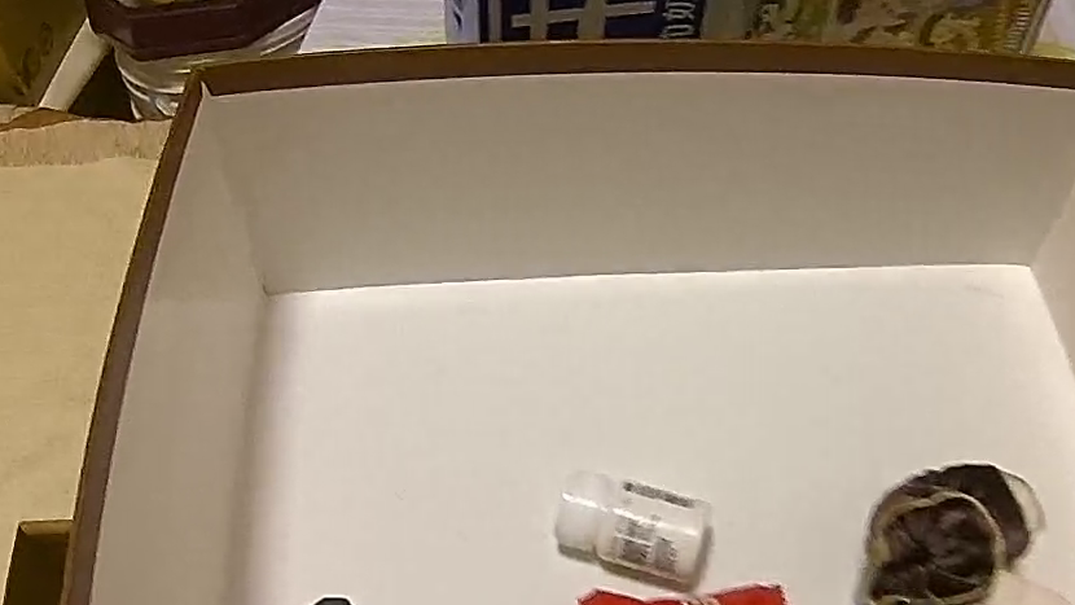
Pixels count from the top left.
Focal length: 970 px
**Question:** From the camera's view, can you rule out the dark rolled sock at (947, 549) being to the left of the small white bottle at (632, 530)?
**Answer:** yes

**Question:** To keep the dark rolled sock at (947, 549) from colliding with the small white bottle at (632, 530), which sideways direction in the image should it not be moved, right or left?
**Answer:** left

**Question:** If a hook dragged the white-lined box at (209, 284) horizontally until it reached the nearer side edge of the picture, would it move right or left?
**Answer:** left

